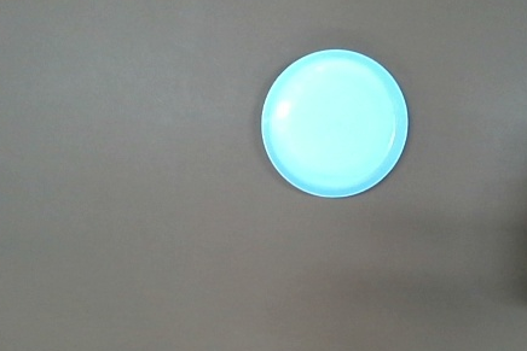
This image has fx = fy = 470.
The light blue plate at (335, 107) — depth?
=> Approximately 60.3 cm.
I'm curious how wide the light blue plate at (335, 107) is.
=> Approximately 18.5 cm.
